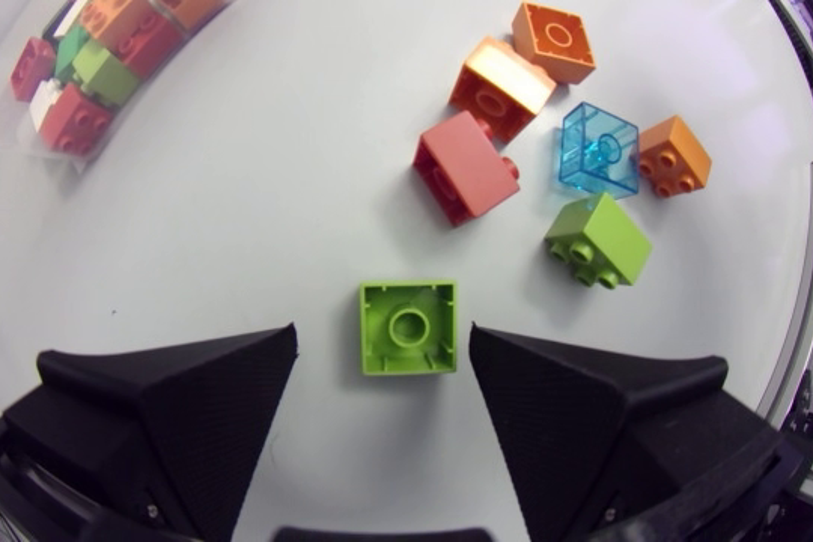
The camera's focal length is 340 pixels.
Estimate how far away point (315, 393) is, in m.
0.13
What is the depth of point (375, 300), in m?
0.12
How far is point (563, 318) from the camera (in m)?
0.13
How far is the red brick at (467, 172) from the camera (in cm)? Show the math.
Actual size ≈ 3.1 cm
Opposite edges: (437, 125), (491, 208)
Apparent size = √((491 - 437)² + (208 - 125)²) = 99 px
Depth = focal length · actual size / apparent size = 340 · 3.1 / 99 = 10.6 cm
